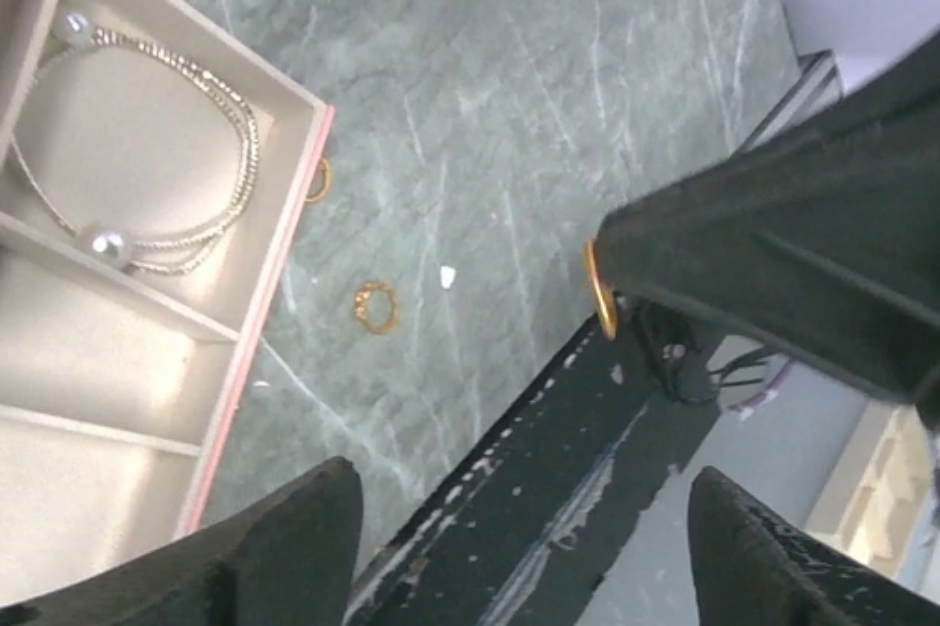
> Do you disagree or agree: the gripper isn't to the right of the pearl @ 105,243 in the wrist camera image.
disagree
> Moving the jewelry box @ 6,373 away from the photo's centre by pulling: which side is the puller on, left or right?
left
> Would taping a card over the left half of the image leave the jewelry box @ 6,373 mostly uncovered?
no
